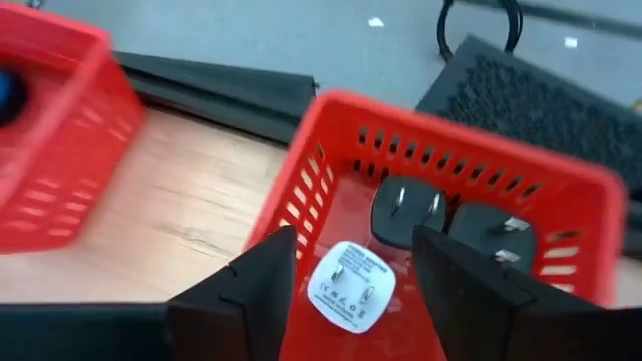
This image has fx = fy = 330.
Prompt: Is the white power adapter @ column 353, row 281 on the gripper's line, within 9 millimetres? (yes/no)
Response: No.

